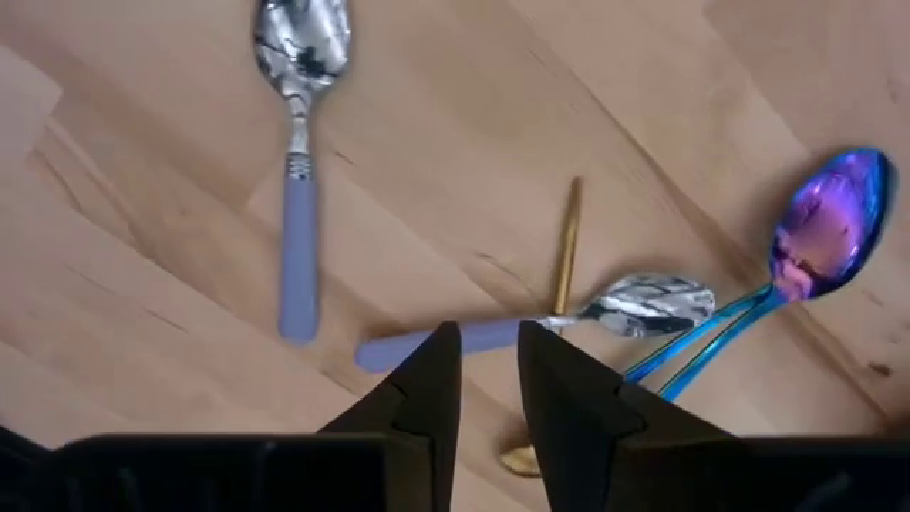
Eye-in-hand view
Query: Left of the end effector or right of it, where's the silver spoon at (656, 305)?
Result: right
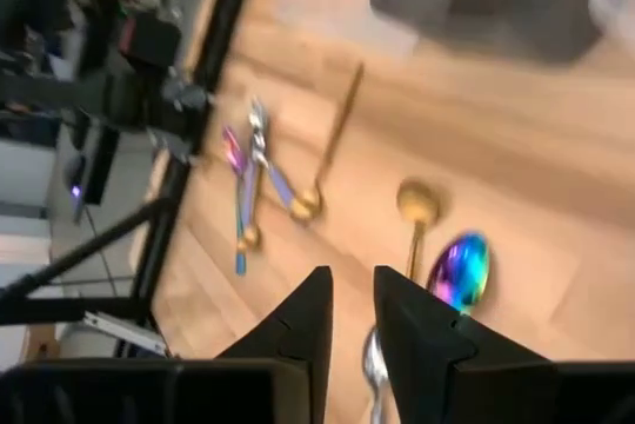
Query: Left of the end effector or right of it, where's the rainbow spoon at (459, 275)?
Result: right
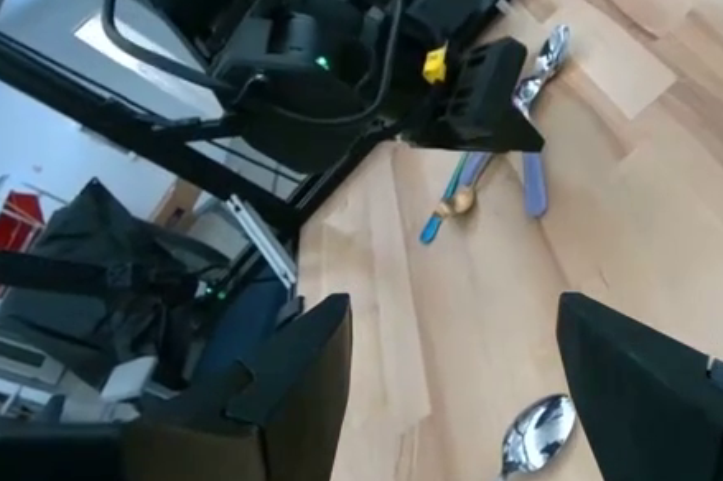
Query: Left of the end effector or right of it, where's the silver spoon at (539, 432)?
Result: right
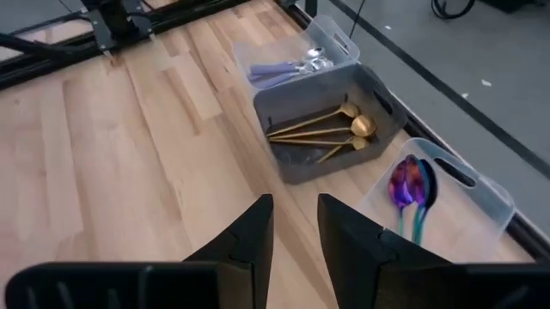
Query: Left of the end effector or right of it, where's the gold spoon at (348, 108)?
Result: right
